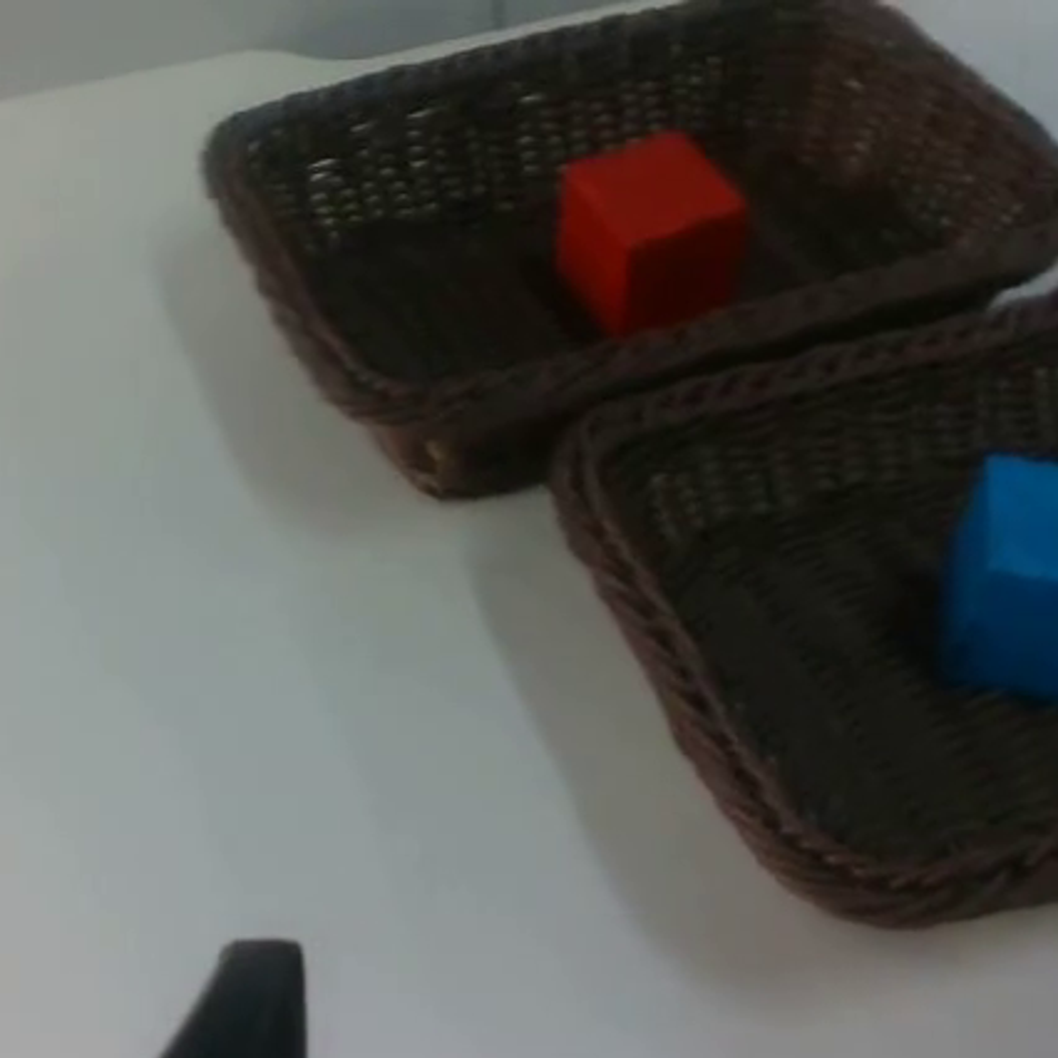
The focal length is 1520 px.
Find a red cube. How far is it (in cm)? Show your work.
Location: (651, 229)
Edges: (557, 262), (745, 204)
Size in the image = sqrt((745 - 557)^2 + (262 - 204)^2) = 197 px
Actual size ≈ 7.3 cm
Depth = focal length * actual size / size in the image = 1520 * 7.3 / 197 = 56.3 cm
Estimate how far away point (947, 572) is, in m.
0.483
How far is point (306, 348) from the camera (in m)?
0.498
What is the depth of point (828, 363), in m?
0.495
